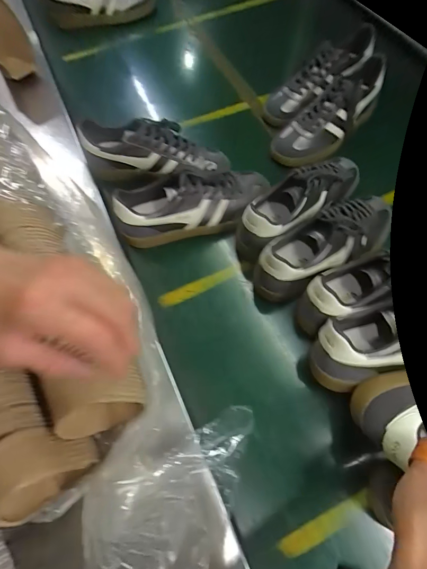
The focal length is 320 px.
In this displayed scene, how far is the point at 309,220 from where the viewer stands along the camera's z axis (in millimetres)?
474

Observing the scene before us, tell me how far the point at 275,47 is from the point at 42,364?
1263 millimetres

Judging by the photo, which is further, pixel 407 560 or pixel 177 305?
pixel 177 305

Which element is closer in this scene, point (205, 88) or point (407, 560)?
point (407, 560)

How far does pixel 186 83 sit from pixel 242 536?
1.239 metres

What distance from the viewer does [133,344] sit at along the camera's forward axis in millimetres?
222

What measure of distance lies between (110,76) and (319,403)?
86.4 centimetres

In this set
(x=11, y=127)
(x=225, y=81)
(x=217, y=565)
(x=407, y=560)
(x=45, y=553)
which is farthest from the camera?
(x=225, y=81)

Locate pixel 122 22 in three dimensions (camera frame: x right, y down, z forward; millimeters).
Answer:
(-238, -685, 834)

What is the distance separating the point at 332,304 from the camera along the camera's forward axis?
1.340ft

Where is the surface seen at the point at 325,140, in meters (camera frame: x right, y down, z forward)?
(0.214, -0.274, 0.608)

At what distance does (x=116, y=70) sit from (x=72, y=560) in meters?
0.948

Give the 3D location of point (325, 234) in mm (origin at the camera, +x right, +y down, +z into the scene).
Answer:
(160, -71, 459)

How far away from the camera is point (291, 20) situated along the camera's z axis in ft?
3.200

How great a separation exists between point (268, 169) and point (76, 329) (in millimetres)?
550

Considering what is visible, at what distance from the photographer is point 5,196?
0.367 m

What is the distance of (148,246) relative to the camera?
0.548 meters

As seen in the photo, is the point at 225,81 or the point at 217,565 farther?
the point at 225,81

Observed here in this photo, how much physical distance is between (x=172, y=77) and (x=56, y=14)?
352mm

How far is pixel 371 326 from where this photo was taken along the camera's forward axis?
0.443m

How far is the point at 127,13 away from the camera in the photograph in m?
0.822

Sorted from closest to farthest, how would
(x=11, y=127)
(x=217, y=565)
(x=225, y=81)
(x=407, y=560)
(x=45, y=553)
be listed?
(x=407, y=560) < (x=217, y=565) < (x=45, y=553) < (x=11, y=127) < (x=225, y=81)

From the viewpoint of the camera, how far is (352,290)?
48.3cm
